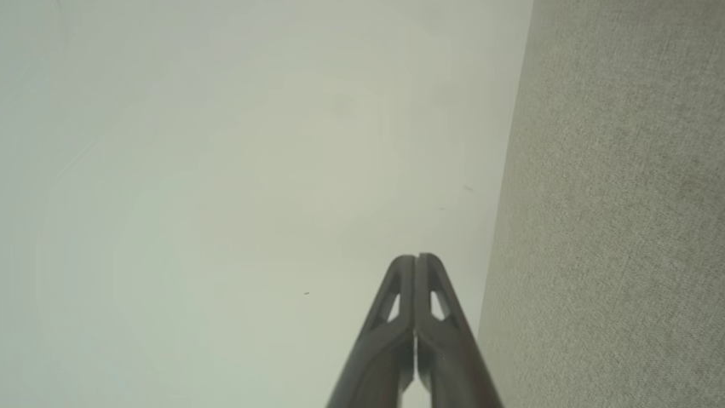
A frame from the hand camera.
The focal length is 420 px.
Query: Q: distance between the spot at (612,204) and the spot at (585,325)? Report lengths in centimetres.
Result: 7.9 centimeters.
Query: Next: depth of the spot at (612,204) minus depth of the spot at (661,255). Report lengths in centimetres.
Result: 4.5 centimeters.
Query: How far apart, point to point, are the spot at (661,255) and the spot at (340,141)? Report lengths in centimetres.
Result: 44.8 centimeters.
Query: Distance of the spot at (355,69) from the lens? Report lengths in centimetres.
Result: 55.1 centimeters.
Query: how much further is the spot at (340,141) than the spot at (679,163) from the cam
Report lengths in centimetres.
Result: 40.7 centimeters.
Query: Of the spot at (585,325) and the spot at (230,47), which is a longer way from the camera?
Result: The spot at (230,47).
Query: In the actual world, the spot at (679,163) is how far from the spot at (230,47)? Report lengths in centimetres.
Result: 51.5 centimeters.
